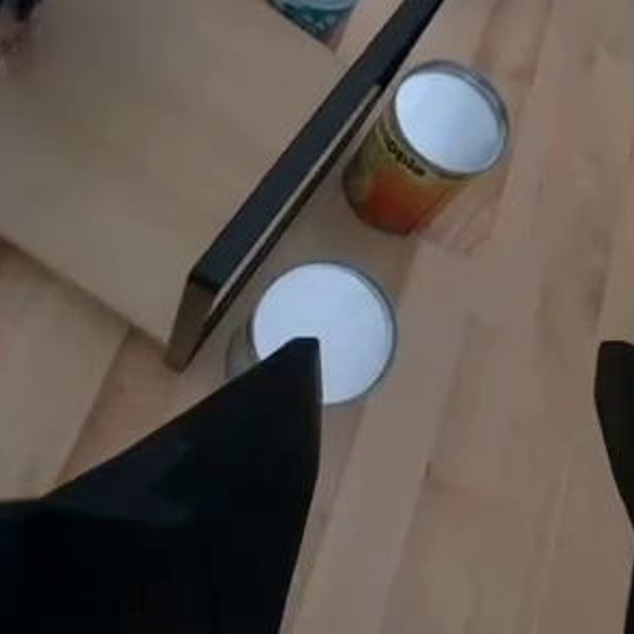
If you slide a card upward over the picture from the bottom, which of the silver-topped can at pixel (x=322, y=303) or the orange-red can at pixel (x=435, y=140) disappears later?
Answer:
The orange-red can
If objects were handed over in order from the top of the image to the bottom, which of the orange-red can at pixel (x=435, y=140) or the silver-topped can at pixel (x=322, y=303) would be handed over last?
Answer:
The silver-topped can
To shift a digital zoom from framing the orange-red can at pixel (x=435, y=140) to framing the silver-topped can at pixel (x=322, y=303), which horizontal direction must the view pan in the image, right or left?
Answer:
Left
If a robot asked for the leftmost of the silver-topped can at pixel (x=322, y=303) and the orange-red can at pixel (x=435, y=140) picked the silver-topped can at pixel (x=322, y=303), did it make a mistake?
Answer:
No
